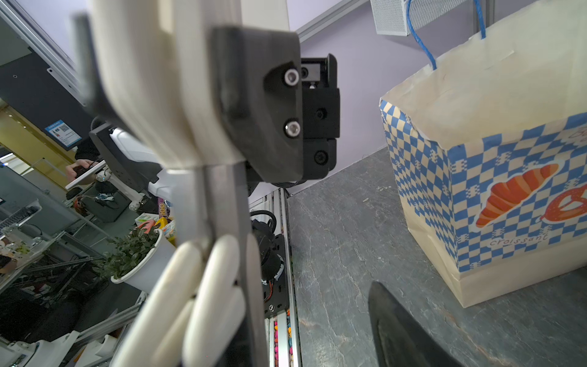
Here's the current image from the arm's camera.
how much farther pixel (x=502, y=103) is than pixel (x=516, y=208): 13 centimeters
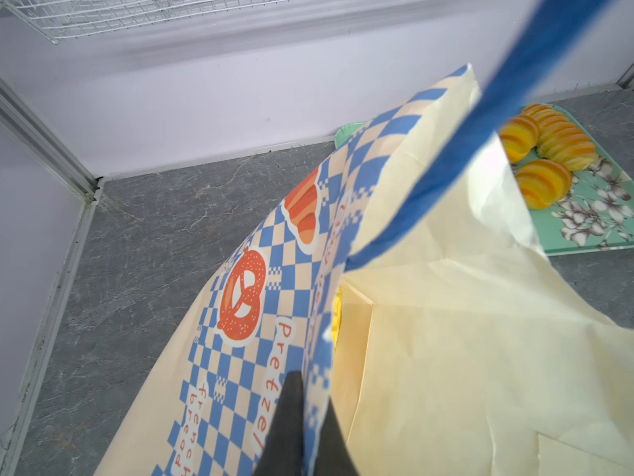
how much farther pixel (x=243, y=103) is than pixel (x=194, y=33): 9 centimeters
